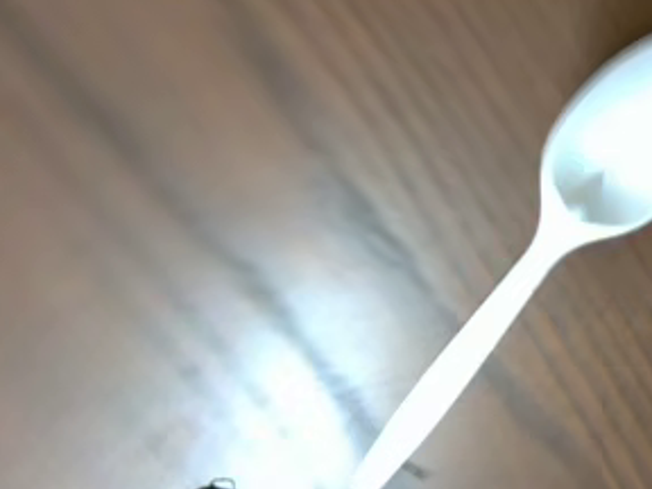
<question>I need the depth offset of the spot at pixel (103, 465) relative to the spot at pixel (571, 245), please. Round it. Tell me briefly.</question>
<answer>6 cm, approximately.</answer>
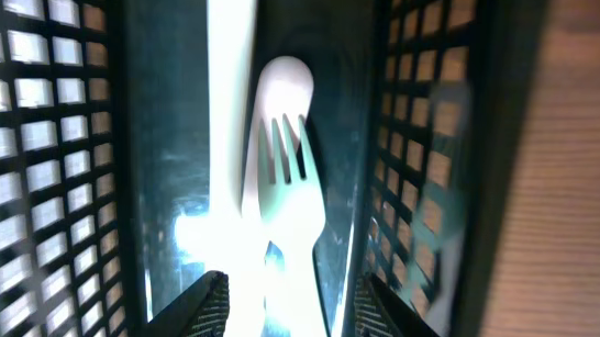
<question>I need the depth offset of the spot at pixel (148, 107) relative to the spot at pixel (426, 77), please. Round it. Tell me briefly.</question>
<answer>5 cm, approximately.</answer>
